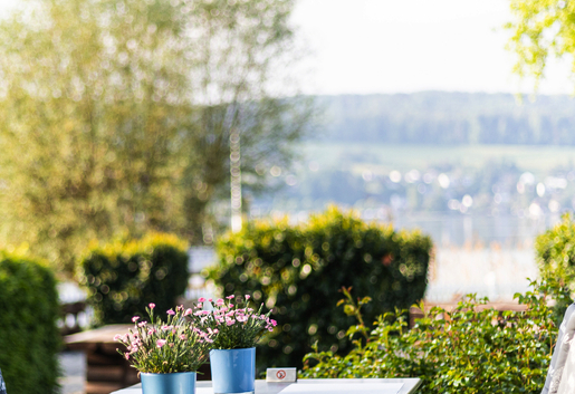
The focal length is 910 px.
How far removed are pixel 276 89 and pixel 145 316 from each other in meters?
14.0

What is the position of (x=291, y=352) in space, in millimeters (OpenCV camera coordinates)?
(30, 1045, 6129)

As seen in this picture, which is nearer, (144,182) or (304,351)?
(304,351)

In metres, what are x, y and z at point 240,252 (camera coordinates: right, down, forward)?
(-0.32, 0.38, 6.16)

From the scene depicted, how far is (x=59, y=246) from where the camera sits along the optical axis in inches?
775

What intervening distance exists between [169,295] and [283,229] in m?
5.27

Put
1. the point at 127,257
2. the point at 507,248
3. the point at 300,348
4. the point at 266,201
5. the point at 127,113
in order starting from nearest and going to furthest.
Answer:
1. the point at 300,348
2. the point at 127,257
3. the point at 507,248
4. the point at 127,113
5. the point at 266,201

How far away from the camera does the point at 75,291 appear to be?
18.7 m

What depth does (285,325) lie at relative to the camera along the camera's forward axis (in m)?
6.07

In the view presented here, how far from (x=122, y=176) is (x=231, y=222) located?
3290mm

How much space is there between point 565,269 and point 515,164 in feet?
143

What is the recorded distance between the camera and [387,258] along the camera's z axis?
6.33 m

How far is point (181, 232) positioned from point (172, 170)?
171cm

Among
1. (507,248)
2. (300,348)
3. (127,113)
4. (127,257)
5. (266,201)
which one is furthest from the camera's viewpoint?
(266,201)

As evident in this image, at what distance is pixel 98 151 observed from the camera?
65.3 ft

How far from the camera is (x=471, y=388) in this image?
3.55 metres

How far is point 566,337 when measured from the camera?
2.56 meters

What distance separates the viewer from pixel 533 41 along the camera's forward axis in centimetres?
1032

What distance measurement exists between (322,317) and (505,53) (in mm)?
5485

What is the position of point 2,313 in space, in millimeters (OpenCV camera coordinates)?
(-2041, 830, 6391)

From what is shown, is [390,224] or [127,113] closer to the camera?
[390,224]

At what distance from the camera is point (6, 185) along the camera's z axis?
63.7ft

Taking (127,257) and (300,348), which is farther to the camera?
(127,257)
